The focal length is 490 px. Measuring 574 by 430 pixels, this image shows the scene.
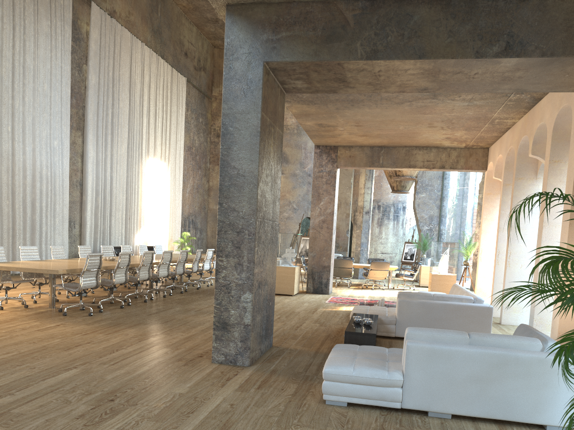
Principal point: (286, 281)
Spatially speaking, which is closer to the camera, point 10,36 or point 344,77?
point 344,77

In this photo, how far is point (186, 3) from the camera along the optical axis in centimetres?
2185

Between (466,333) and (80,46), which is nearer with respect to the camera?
(466,333)

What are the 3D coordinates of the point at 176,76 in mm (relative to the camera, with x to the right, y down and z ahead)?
(-4982, -9264, 22283)

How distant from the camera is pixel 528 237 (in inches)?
365

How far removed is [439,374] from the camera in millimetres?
4109

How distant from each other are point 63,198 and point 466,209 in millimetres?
19711

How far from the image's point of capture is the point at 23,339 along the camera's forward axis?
616cm

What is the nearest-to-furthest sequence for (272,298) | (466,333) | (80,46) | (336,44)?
(466,333) → (336,44) → (272,298) → (80,46)

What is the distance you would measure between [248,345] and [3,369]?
8.03ft

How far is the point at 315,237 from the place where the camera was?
1292cm

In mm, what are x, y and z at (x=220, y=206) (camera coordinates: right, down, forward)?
(-724, -820, 5367)

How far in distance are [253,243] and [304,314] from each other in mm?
4268

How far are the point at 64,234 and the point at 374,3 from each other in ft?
42.8

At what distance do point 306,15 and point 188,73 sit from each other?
2080 cm

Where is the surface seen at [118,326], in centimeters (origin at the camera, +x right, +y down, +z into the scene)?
(-250, 66, 732)

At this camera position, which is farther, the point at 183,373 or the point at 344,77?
the point at 344,77

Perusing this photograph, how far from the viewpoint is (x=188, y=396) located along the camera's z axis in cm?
435

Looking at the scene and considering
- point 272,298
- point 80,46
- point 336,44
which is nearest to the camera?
point 336,44

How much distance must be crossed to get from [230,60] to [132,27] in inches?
635

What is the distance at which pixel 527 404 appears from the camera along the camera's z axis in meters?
3.99

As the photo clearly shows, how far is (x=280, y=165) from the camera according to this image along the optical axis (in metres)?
6.25

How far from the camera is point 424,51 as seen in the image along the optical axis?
4834 mm
